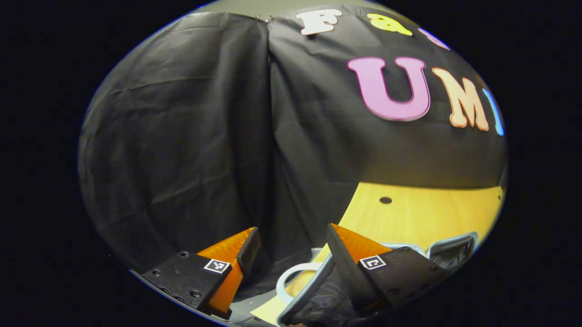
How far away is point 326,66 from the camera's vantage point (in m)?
0.46

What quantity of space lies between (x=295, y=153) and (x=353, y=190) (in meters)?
0.35

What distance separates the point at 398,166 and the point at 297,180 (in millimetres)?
495

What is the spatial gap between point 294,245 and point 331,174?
53.6 cm

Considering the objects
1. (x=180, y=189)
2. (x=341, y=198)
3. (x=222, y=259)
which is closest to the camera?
(x=222, y=259)

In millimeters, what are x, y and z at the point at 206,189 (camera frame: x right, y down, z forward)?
(-258, 78, 387)

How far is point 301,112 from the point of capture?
62.2cm

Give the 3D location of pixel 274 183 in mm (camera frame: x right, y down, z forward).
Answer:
(-77, 90, 687)

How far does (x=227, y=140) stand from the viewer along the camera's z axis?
43.7cm

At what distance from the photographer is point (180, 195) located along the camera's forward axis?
321mm

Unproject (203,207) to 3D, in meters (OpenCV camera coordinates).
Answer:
(-0.268, 0.143, 0.375)

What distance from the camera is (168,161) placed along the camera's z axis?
0.977ft

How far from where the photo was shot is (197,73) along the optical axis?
0.31m

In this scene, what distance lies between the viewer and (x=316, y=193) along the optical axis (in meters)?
0.75

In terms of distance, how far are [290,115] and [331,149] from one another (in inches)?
10.30

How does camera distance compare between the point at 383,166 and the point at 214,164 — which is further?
the point at 383,166

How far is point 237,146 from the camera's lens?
0.47m

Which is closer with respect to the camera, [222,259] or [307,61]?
[222,259]

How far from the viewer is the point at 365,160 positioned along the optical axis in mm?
565

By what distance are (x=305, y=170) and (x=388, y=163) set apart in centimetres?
39.4

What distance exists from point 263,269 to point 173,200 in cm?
64.7

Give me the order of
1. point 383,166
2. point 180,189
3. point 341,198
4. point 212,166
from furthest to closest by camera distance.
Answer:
point 341,198, point 383,166, point 212,166, point 180,189
